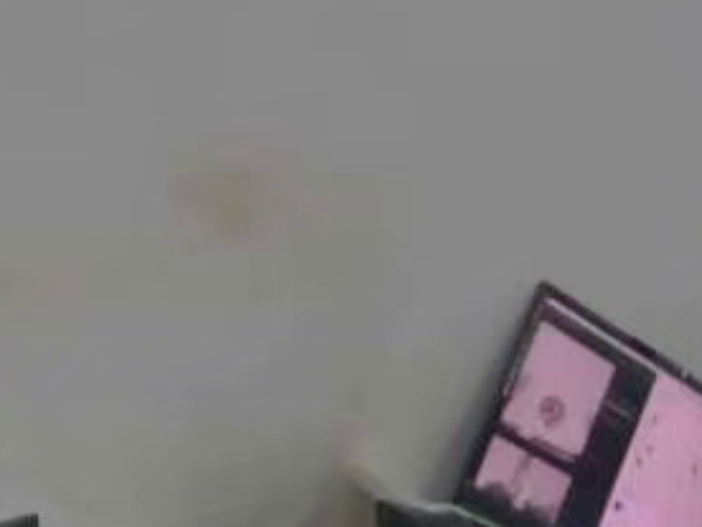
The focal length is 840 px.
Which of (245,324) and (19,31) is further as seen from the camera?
(245,324)

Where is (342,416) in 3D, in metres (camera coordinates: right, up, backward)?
(-0.011, -0.155, -0.859)

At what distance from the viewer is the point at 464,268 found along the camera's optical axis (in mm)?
909

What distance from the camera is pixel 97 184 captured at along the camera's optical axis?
73.7 centimetres

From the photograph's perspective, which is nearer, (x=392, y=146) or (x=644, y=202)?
(x=392, y=146)

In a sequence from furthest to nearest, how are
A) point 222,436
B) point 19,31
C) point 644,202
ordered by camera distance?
point 644,202
point 222,436
point 19,31

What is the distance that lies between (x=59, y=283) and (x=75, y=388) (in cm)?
9.8

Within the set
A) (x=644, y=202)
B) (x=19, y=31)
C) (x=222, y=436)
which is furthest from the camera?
(x=644, y=202)

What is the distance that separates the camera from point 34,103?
27.88 inches

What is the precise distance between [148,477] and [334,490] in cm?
19.7

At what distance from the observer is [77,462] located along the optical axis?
0.744 meters

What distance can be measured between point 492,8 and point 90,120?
1.378ft

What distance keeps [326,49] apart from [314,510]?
455 mm

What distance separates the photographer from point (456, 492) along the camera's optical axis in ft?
2.959

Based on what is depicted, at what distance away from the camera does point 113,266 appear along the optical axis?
2.451 ft

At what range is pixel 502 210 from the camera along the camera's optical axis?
924 millimetres

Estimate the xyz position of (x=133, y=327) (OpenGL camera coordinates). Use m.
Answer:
(-0.202, -0.058, -0.759)

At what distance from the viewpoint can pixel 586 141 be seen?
3.156 ft

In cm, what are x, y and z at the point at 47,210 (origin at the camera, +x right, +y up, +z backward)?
(-26.9, 4.9, -71.8)

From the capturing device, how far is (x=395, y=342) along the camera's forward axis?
0.880m

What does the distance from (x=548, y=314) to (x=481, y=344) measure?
8.2 centimetres

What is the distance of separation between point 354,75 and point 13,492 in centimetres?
50.2

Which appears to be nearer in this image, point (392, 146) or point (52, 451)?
point (52, 451)
